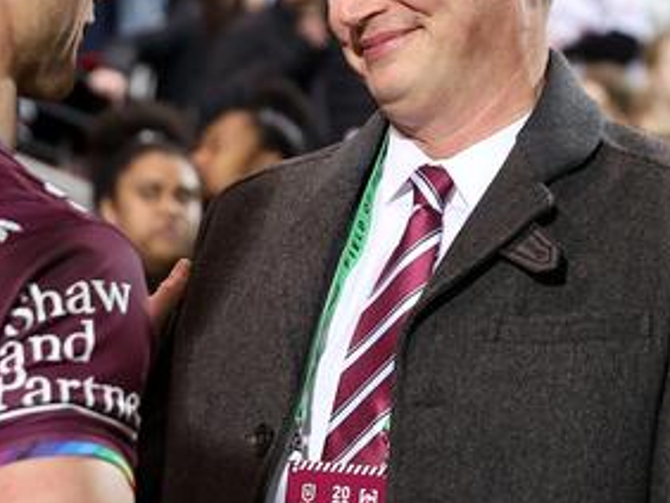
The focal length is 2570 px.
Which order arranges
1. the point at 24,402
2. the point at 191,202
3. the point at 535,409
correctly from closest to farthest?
the point at 24,402 < the point at 535,409 < the point at 191,202

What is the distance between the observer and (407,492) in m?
2.55

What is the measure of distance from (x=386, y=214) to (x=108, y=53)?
659 cm

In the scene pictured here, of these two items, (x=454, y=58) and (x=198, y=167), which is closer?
(x=454, y=58)

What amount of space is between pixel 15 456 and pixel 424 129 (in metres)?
0.85

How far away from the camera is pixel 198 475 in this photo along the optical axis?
8.90ft

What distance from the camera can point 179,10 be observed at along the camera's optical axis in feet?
31.8

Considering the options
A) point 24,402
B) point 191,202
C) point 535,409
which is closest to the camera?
point 24,402

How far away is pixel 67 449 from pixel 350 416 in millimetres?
668

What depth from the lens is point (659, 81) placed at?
9061mm

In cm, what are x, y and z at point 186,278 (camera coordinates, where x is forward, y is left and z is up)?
(290, 17, -3)

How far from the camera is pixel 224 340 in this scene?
9.09 feet

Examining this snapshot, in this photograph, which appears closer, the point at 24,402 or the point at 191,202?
the point at 24,402

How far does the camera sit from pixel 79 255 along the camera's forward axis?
2091 mm

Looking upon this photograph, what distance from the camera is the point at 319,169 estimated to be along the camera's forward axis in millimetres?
2901

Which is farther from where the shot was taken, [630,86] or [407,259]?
[630,86]

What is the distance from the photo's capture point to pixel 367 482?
2.60 m

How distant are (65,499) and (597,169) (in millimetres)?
894

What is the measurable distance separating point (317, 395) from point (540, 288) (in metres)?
0.27

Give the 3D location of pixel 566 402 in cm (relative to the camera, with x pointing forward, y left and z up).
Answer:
(255, -23, -15)

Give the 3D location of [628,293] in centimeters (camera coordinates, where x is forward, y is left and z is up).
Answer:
(258, -29, -4)

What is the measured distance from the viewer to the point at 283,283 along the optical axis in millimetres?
2773

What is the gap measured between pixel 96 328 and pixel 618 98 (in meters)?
6.06
